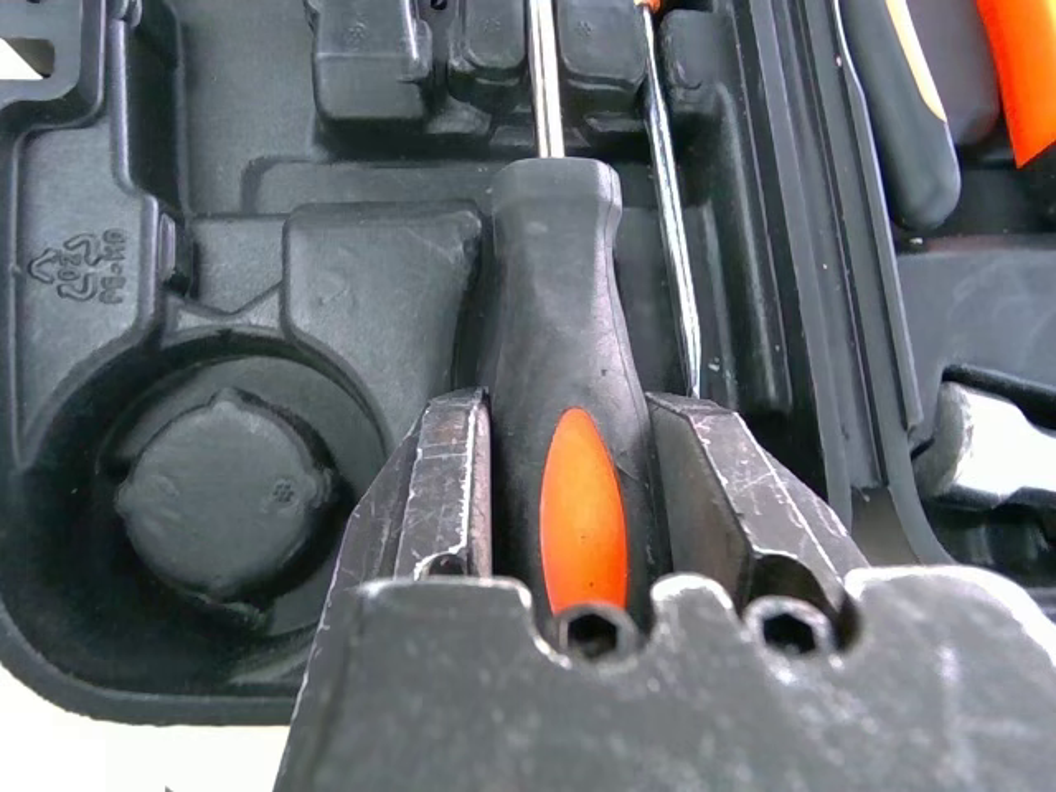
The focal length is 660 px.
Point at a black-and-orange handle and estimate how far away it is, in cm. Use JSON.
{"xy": [568, 446], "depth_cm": 8.3}
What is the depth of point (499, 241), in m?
0.103
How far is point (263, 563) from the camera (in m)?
0.097
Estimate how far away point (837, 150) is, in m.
0.119
